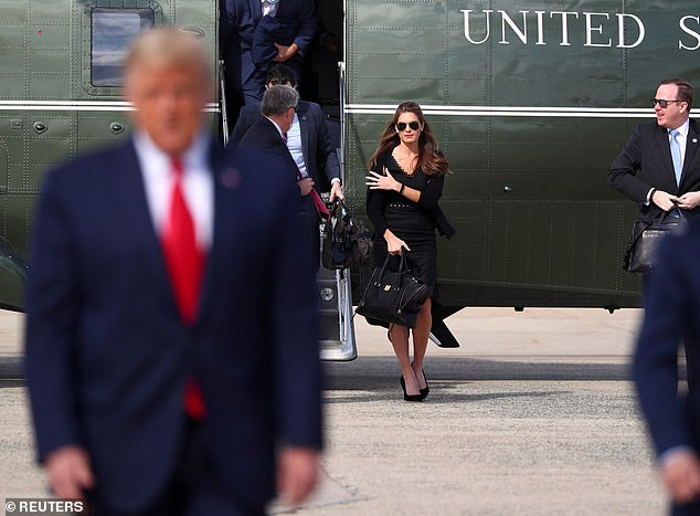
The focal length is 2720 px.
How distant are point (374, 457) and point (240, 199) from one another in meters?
8.22

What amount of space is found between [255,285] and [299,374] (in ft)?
0.74

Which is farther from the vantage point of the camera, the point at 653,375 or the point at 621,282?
the point at 621,282

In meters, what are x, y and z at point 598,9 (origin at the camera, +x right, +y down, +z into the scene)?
(1.86, -1.85, 20.28)

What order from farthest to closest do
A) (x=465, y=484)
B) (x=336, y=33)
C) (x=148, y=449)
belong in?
(x=336, y=33) → (x=465, y=484) → (x=148, y=449)

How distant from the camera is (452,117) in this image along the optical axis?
66.6 feet

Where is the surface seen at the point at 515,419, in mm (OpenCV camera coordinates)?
(1039, 1015, 17107)

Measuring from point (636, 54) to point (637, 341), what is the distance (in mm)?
13967

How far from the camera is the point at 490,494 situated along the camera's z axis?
12.6m

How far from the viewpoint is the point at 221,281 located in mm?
6057

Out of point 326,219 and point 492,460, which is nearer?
point 492,460

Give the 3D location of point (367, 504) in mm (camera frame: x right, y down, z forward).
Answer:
(76, 1090, 12026)

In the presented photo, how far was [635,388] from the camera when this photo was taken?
6.48 metres

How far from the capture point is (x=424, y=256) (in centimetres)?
1825

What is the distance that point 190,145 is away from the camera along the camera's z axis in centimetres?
614

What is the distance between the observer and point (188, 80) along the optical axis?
604 cm

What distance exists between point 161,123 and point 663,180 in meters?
11.5

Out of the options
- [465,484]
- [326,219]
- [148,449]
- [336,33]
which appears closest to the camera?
[148,449]

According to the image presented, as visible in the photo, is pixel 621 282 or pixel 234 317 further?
pixel 621 282

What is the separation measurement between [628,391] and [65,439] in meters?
14.7

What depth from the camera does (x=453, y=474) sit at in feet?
44.3

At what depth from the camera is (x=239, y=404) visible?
606 centimetres

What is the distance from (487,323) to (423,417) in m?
20.9
